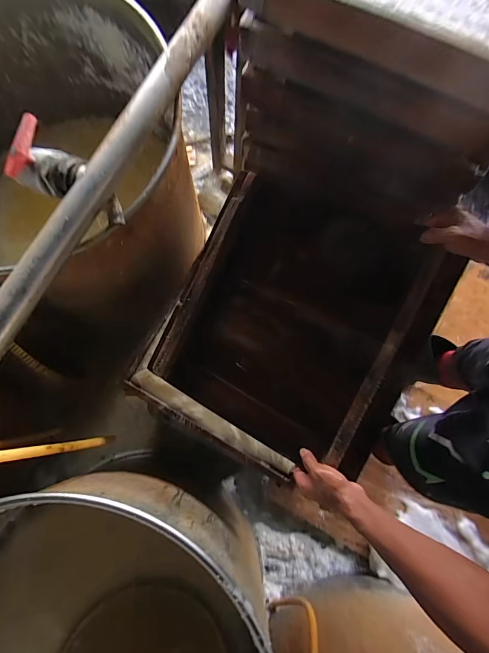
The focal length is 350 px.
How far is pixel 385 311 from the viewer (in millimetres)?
594

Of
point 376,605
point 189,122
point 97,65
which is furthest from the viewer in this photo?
point 189,122

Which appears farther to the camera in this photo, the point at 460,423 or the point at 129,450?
the point at 129,450

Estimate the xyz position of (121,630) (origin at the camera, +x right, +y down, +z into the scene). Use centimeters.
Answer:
(-44.2, 109.2, 125.6)

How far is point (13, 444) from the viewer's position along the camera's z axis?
1053 millimetres

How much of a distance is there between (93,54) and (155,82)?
55.3 centimetres

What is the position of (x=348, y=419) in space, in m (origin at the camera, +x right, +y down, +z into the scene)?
(0.170, 0.153, 0.575)

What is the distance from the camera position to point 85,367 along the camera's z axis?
1764 mm

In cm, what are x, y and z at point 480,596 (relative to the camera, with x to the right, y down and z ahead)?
(24.1, 27.5, 35.7)

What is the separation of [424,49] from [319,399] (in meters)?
0.57

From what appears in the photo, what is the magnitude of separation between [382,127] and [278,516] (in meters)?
1.24

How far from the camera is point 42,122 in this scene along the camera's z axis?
1241 millimetres

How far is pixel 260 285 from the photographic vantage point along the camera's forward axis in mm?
698

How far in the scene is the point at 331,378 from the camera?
617 millimetres

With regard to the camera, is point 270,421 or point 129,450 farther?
point 129,450

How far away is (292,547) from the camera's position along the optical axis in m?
1.25

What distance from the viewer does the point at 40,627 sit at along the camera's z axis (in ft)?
3.26

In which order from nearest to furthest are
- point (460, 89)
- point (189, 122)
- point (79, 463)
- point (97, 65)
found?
point (460, 89)
point (97, 65)
point (79, 463)
point (189, 122)

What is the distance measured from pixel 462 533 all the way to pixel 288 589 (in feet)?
2.07

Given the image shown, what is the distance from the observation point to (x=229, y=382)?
688 mm

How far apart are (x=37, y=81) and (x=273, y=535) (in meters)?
1.73

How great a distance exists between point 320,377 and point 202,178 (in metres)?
1.27

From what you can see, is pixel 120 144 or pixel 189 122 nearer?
pixel 120 144
